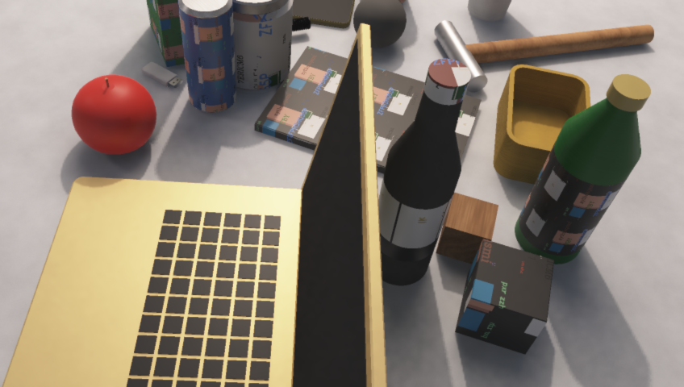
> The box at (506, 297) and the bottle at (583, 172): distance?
Just about 12 centimetres.
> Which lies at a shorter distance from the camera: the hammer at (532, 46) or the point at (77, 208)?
The point at (77, 208) is closest.
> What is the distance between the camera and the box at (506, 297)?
I'd say 55 centimetres.
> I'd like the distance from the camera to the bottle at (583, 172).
Somewhere near 55 centimetres.
